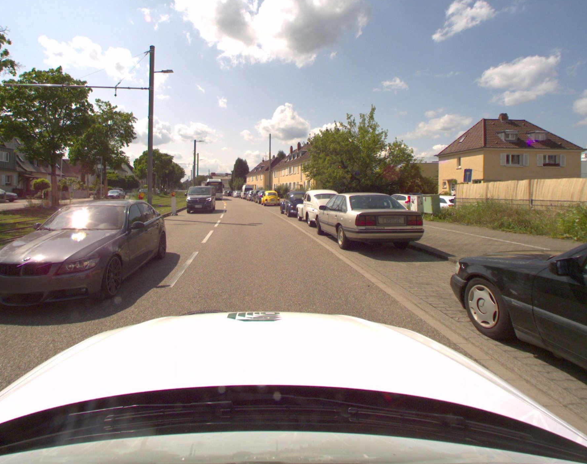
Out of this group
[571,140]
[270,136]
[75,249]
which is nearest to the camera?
[75,249]

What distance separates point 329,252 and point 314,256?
0.63 meters

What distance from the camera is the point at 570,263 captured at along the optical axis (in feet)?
9.59

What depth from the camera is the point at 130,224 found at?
19.6 ft

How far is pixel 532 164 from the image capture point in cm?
3870

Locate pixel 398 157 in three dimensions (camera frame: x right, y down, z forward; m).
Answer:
(10.08, -7.35, 32.88)

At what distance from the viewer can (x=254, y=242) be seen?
9689 millimetres

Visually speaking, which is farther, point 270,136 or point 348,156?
point 270,136

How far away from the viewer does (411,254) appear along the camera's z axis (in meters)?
8.06

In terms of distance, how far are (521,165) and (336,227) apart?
126 feet

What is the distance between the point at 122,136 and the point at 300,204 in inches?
1021

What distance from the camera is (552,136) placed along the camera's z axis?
4037 centimetres

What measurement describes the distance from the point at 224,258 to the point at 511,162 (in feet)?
134

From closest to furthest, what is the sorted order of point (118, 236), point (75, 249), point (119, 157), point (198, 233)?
point (75, 249) < point (118, 236) < point (198, 233) < point (119, 157)

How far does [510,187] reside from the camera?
1604cm

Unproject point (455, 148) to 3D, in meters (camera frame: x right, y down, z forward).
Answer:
(19.75, -10.36, 42.24)

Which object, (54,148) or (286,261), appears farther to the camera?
(54,148)

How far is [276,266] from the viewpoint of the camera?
22.1 feet

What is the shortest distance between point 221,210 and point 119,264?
20873mm

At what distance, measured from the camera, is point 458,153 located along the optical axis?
41550 millimetres

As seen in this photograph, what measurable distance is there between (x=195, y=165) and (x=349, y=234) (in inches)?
1573

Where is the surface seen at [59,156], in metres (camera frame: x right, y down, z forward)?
(-18.56, -5.77, 22.61)

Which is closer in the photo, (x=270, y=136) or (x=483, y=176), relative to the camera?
(x=483, y=176)
